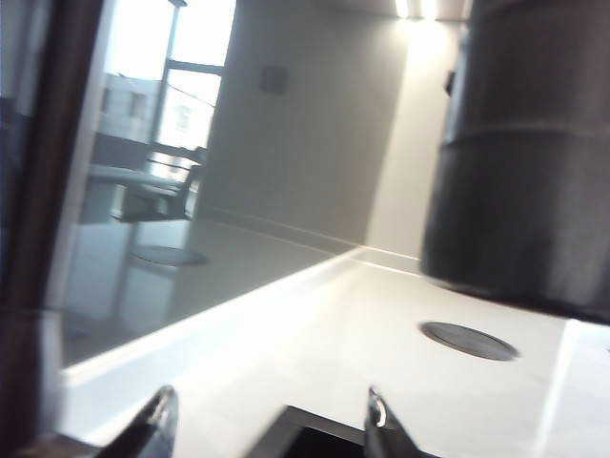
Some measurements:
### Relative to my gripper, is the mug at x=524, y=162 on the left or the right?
right

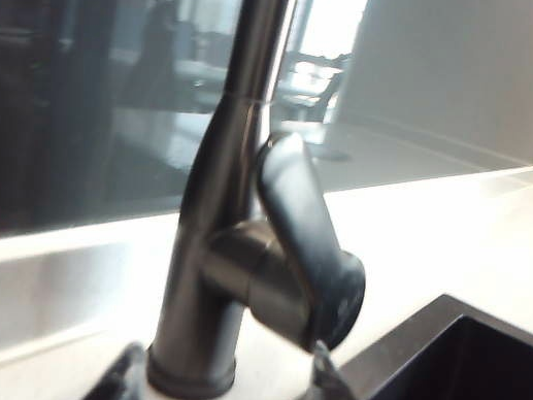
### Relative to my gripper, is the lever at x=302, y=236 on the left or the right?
right

